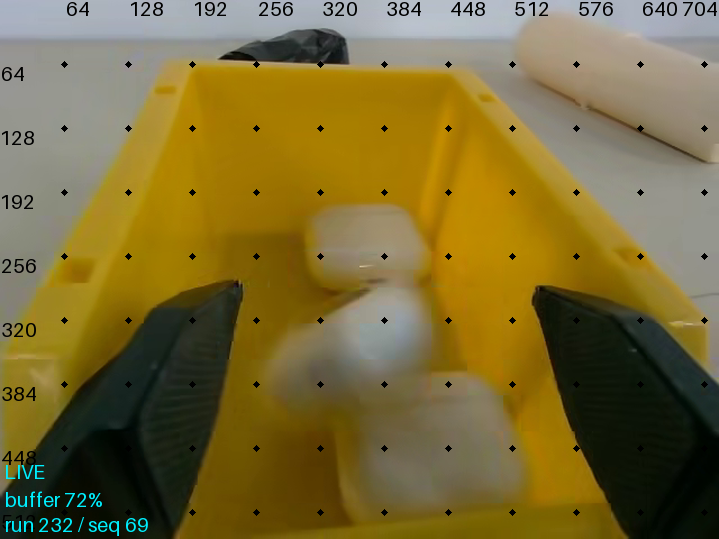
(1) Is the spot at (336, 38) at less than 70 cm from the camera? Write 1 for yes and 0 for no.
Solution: 1
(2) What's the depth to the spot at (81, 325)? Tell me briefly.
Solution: Looks like 7.5 cm.
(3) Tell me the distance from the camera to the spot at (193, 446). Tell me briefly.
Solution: About 7.0 cm.
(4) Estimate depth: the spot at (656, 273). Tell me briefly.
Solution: 10.2 cm.
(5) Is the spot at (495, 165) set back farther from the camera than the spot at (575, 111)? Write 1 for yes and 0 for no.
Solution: 0
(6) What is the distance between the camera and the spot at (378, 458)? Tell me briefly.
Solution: I'd say 11.9 cm.
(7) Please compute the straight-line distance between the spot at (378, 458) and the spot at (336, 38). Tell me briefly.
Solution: Straight line: 31.6 cm.
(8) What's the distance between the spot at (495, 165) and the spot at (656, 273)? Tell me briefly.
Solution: That's roughly 7.0 cm.
